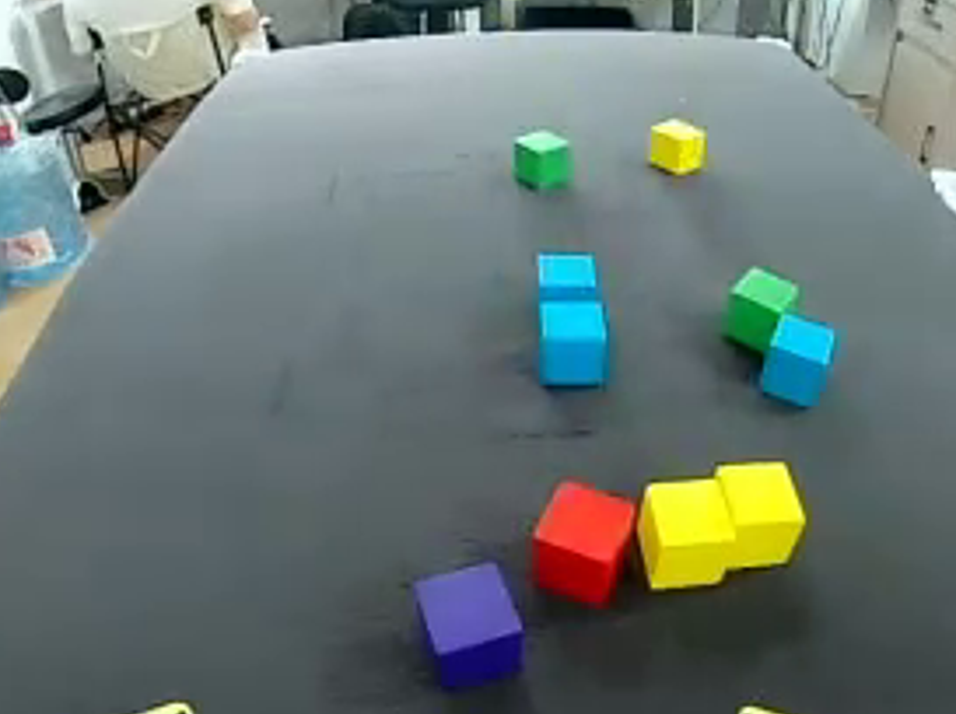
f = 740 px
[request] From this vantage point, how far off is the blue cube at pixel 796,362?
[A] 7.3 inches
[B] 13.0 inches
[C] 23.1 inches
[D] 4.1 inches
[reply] [B] 13.0 inches
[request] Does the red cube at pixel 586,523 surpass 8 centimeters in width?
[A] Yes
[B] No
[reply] [B] No
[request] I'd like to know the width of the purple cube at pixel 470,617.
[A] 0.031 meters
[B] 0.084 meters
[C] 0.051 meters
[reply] [A] 0.031 meters
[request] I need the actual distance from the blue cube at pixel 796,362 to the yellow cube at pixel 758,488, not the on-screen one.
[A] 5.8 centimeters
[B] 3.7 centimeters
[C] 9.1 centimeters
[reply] [C] 9.1 centimeters
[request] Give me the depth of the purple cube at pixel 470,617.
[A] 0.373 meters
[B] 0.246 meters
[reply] [B] 0.246 meters
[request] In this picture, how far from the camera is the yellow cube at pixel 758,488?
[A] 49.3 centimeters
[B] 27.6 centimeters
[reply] [B] 27.6 centimeters
